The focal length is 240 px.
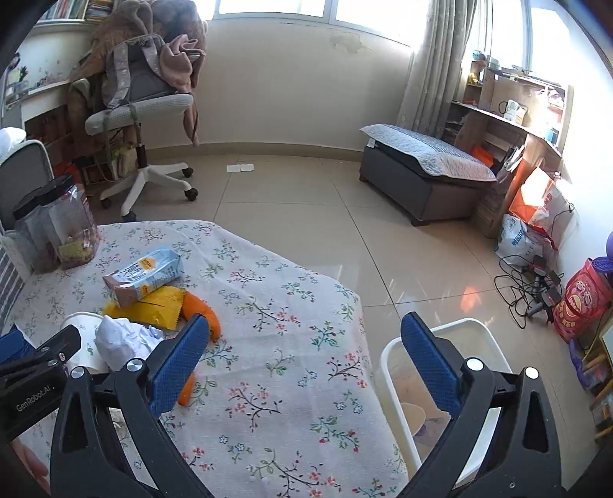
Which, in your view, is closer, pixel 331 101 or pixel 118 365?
pixel 118 365

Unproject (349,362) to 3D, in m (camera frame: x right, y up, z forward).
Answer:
(0.048, -0.123, 0.238)

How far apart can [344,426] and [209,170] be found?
144.4cm

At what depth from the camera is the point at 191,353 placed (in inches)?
3.40

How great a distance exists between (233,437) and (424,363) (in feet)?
0.64

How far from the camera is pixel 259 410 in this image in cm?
19.0

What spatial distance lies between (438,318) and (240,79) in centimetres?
172.2

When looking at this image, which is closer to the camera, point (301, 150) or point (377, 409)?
point (377, 409)

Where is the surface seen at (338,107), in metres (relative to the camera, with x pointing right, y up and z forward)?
(0.229, 1.024, 1.460)

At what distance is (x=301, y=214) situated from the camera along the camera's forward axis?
1.00 m

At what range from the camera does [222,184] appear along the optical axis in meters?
1.16

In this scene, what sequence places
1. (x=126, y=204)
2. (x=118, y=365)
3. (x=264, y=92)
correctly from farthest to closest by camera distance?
(x=264, y=92), (x=126, y=204), (x=118, y=365)

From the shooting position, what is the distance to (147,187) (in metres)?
1.07

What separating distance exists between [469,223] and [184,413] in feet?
5.16

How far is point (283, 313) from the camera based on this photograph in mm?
293

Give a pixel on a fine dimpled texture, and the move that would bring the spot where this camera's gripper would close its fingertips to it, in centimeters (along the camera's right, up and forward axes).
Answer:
(428,361), offset (4.7, -0.8, -5.2)

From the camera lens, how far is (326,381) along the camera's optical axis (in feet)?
0.72

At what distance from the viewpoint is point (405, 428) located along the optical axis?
18.3 cm
